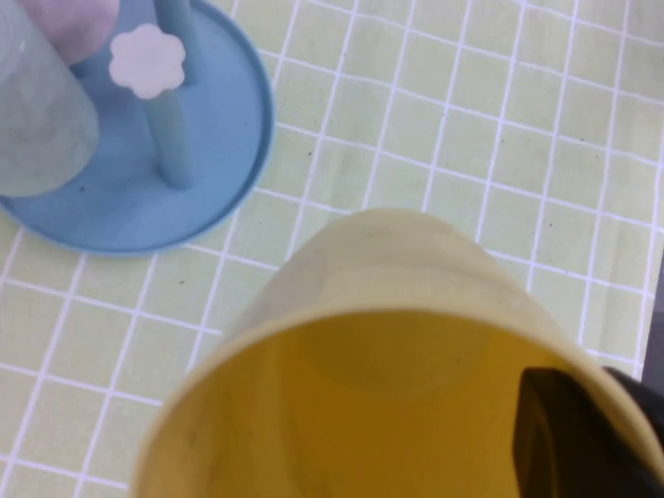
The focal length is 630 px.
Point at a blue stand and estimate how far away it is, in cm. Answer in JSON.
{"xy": [118, 210], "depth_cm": 40.4}
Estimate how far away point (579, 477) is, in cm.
7.8
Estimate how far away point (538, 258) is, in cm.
43.6
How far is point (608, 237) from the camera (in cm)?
44.8
